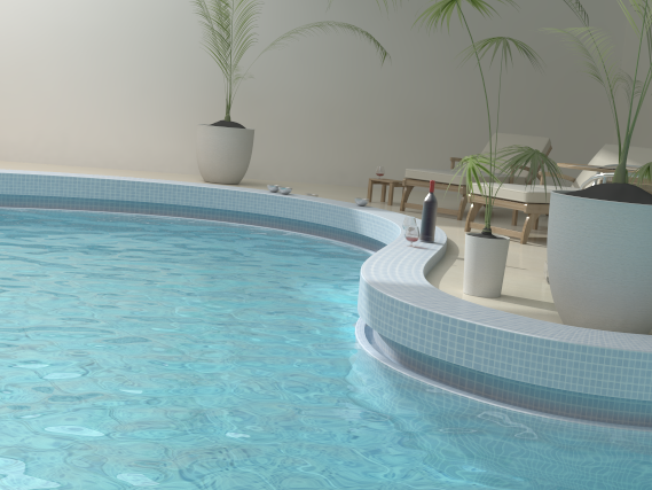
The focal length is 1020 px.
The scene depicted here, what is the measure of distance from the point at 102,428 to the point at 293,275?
3681 millimetres

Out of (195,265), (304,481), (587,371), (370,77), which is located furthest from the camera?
(370,77)

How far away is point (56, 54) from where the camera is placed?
39.6 feet

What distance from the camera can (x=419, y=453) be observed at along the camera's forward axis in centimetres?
365

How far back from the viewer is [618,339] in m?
4.27

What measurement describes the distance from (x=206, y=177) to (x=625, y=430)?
26.4 feet

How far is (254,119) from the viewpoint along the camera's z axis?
12656mm

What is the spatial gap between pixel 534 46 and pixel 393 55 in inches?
76.6

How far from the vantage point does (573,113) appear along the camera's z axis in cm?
1353

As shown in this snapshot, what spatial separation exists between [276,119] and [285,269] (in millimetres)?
5442

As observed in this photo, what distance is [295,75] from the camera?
1268 centimetres

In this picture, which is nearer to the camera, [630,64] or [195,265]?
[195,265]

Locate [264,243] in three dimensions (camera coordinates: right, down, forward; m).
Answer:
(-0.53, -0.01, 8.84)

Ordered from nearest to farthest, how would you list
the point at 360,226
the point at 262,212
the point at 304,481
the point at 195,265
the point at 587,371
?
the point at 304,481
the point at 587,371
the point at 195,265
the point at 360,226
the point at 262,212

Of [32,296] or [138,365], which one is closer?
[138,365]

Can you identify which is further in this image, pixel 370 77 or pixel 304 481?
pixel 370 77

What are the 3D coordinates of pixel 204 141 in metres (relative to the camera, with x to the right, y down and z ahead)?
(-1.35, -1.16, 11.46)

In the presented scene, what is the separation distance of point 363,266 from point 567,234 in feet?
4.67

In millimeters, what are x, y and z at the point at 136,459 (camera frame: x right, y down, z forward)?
(-616, 700, 3388)

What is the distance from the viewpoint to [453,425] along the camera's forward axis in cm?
402

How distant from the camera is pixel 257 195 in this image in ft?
32.7

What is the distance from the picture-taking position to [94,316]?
5.47 m

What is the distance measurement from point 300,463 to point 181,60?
9530mm
